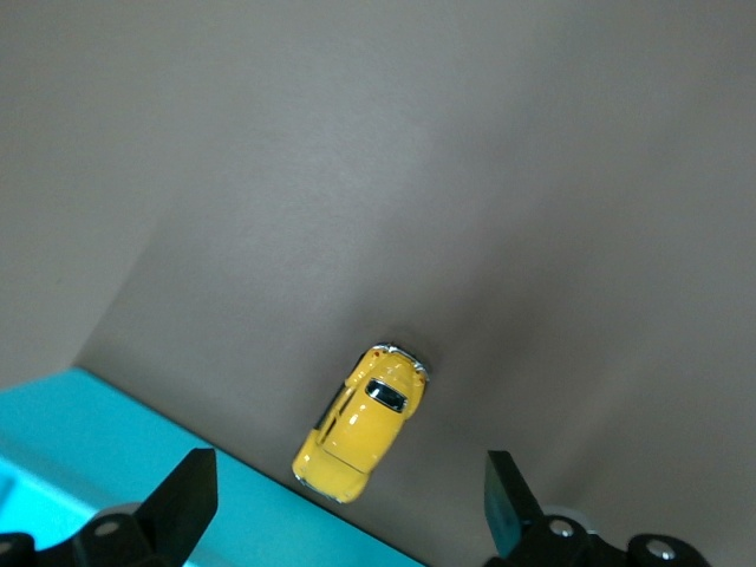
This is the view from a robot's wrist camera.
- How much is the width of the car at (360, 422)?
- 4.4 cm
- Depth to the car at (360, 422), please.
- 26.8 cm
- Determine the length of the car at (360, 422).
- 10.4 cm
